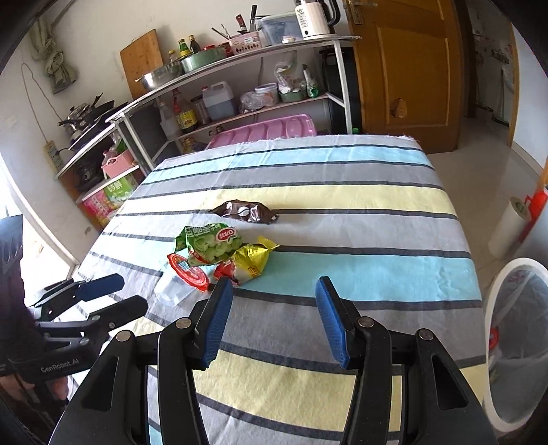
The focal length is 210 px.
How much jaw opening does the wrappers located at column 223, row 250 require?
4.0 cm.
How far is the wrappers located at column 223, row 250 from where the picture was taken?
20.0 cm.
